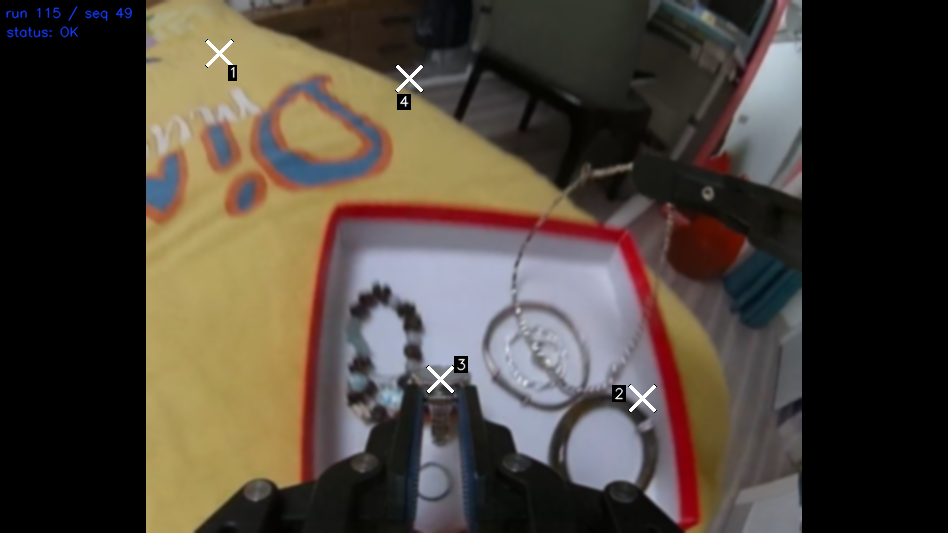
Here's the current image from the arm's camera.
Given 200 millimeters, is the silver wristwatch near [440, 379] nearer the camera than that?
yes
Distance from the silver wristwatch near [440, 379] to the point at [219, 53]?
741 millimeters
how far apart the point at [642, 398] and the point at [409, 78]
1697 millimeters
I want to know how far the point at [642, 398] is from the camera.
200 millimeters
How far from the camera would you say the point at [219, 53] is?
444 millimeters
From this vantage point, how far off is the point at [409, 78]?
1503 millimeters
